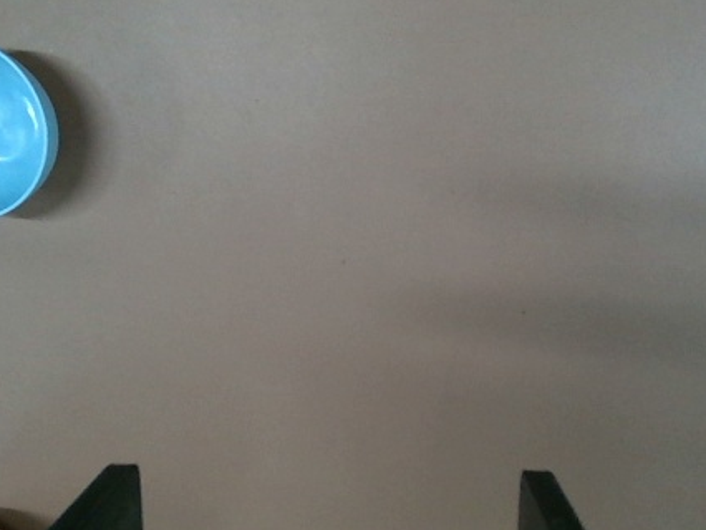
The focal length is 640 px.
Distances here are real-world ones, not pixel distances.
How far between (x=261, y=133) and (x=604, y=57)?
0.900 ft

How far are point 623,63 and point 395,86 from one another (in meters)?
0.177

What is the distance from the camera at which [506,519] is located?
1.897 feet

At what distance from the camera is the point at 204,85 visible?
51.3cm

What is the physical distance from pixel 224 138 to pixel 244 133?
17 mm

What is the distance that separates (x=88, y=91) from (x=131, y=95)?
0.116 feet

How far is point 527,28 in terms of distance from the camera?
1.596 ft

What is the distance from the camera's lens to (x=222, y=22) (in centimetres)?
50.1

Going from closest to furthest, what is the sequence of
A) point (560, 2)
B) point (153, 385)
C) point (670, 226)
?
1. point (560, 2)
2. point (670, 226)
3. point (153, 385)

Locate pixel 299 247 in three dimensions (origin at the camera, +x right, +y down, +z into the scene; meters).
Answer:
(-0.044, -0.014, 0.537)

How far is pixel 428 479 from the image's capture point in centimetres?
57.5

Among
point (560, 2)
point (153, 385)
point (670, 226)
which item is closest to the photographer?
point (560, 2)

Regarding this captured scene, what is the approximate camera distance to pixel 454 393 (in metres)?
0.555

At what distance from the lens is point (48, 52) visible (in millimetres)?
516

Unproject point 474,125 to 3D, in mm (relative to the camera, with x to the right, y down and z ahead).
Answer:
(96, -111, 505)

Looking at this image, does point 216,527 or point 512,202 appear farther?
point 216,527

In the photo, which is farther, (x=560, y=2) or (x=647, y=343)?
(x=647, y=343)

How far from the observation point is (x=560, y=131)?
50.1 cm

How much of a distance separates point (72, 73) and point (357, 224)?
259 mm

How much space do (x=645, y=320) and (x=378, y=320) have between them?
224 mm

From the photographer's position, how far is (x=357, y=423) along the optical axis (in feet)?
1.862

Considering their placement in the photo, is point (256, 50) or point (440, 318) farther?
point (440, 318)

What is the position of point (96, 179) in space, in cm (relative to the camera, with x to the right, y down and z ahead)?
(-21.2, -7.1, 53.6)
